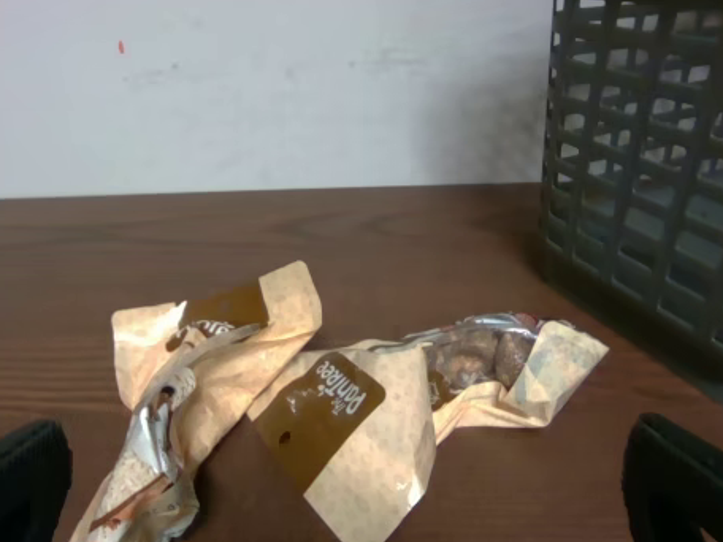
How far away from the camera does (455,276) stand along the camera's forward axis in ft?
1.51

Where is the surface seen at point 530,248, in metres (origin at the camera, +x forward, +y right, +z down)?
(0.507, 0.159, -0.022)

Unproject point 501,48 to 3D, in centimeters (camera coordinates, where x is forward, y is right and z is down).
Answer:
(55.5, 14.6, -23.5)

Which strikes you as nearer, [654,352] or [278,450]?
[278,450]

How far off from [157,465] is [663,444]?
0.18 meters

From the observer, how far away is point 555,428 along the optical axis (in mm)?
318

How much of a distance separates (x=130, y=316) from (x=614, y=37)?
0.36 meters

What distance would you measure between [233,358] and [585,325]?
26.5cm

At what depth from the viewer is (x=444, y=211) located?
57.0 centimetres

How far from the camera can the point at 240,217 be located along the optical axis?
55.3 cm

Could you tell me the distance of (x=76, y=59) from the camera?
522 millimetres

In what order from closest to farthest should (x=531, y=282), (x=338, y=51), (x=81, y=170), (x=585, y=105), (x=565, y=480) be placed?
(x=565, y=480) → (x=585, y=105) → (x=531, y=282) → (x=338, y=51) → (x=81, y=170)

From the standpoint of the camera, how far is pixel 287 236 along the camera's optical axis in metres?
0.52

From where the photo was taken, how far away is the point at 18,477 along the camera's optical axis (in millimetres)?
73

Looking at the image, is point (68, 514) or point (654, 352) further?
point (654, 352)

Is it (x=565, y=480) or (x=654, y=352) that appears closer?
(x=565, y=480)

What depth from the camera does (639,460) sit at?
0.09 metres

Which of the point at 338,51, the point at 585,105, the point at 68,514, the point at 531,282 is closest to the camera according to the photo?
the point at 68,514

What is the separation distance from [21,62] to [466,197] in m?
0.51

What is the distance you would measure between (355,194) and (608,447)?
388 millimetres

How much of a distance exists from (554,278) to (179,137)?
0.42 metres

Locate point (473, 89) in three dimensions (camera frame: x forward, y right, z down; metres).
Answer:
(0.575, 0.121, -0.199)

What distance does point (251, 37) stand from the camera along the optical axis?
1.727 ft
